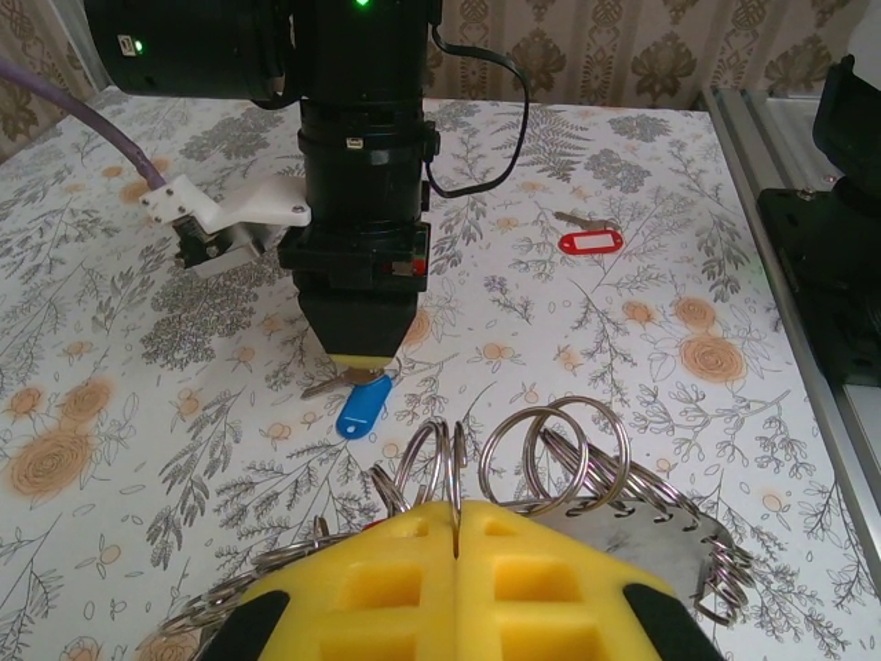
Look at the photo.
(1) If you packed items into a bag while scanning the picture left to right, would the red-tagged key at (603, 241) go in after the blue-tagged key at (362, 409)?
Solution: yes
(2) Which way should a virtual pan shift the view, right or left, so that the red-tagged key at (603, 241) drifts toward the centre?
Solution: right
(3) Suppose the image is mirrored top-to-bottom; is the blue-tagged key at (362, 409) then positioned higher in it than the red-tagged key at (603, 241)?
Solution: yes
